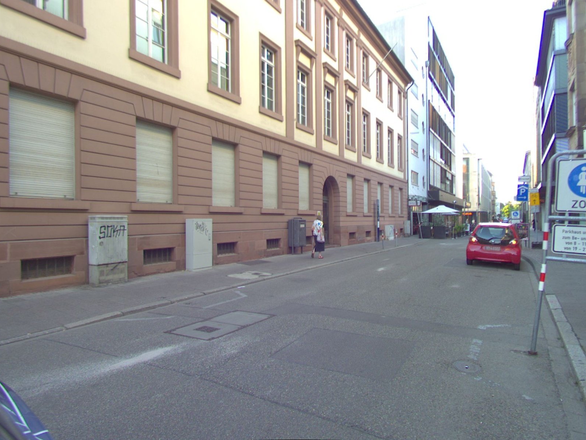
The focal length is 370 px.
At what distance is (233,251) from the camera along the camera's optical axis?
12.6 meters

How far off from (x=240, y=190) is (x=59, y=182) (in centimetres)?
577

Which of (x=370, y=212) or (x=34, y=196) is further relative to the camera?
(x=370, y=212)

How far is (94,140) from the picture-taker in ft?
27.7

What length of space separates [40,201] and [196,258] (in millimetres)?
4094

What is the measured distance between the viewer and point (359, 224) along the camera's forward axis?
22.5 m

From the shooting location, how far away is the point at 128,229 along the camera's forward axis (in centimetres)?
910

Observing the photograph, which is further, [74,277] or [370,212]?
[370,212]

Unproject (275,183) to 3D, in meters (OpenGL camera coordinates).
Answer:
(-0.69, 1.48, -15.11)

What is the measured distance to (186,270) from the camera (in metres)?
10.5

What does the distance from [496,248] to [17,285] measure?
41.6ft

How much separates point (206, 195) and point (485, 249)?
9.05 meters

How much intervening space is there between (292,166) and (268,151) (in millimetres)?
1803

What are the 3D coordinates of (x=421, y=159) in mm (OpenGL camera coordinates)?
(13382, 6102, -37676)

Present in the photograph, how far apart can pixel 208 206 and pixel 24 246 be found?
5092mm

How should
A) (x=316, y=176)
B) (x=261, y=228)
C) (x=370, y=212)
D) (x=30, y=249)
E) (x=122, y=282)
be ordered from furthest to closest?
(x=370, y=212), (x=316, y=176), (x=261, y=228), (x=122, y=282), (x=30, y=249)

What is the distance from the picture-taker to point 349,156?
21392 mm

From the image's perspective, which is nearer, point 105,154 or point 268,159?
point 105,154

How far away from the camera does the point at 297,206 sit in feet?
52.6

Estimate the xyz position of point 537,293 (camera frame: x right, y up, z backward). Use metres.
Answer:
(5.23, -1.52, -7.68)

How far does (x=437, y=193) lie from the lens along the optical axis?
39.2 m

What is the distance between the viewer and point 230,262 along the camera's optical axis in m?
12.2

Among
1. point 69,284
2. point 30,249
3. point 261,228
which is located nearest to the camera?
point 30,249
